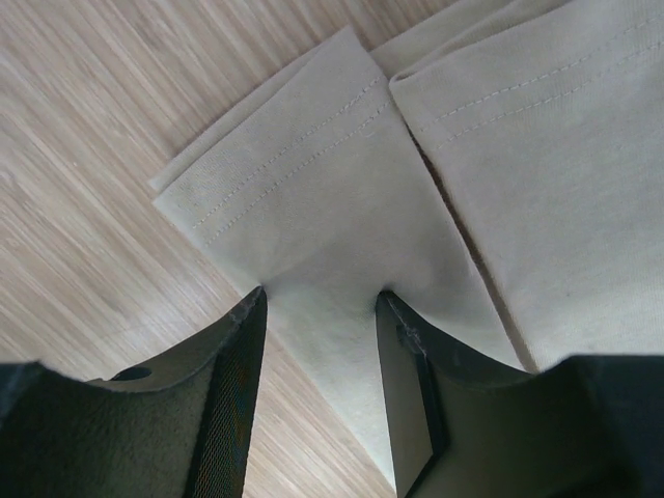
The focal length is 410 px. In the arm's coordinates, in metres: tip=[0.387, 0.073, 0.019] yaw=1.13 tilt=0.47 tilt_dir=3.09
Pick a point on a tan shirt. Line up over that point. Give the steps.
Tan shirt: at (311, 187)
Where the gripper would land: (326, 292)
Offset right in the image ≈ -0.005 m
Offset up in the image ≈ 0.041 m
Image right, in the arm's axes = (cos(yaw), sin(yaw)) = (cos(1.13), sin(1.13)) = (0.427, 0.904)
Image up, in the arm's axes = (-sin(yaw), cos(yaw)) = (-0.904, 0.427)
Move = offset right * image right + offset up * image up = -0.005 * (0.427, 0.904) + 0.041 * (-0.904, 0.427) = (-0.039, 0.013) m
Goal = tip + move = (0.387, 0.073) + (-0.039, 0.013) = (0.348, 0.086) m
Distance to move = sqrt((-0.039)^2 + 0.013^2) = 0.041 m
Lined up before the move (within 0.02 m)? 0.041 >= 0.02, so no
